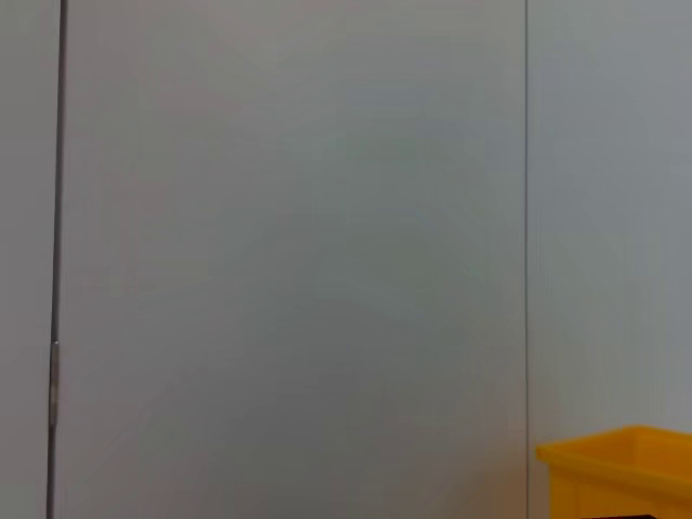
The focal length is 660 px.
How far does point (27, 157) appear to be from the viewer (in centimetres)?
36.5

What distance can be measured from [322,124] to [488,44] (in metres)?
0.201

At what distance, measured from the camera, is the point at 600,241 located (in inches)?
26.42

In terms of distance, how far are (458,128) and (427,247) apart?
108 millimetres

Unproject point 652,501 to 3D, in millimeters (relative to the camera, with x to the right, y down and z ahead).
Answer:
(206, 157, 436)

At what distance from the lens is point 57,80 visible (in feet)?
1.225

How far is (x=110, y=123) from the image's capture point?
0.386 metres

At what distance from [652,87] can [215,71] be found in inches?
21.02

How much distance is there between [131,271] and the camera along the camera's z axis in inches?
15.36

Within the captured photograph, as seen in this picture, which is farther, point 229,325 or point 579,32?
point 579,32

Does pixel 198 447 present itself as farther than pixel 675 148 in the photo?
No

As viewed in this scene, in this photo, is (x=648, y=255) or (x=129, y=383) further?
(x=648, y=255)

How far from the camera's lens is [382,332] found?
19.58 inches

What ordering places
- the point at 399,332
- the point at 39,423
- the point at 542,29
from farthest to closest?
the point at 542,29, the point at 399,332, the point at 39,423

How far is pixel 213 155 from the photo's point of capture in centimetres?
42.1

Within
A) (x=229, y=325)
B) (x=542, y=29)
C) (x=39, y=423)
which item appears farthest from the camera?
(x=542, y=29)

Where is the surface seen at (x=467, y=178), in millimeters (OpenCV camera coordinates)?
(109, -71, 559)

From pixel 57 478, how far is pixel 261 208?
200 millimetres

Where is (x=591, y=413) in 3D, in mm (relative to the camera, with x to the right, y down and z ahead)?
(249, 148, 653)

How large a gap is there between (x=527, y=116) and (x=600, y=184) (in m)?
0.126

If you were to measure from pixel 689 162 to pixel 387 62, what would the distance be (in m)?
0.464

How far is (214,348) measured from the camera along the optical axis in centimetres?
41.7

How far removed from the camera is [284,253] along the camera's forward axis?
44.9 cm
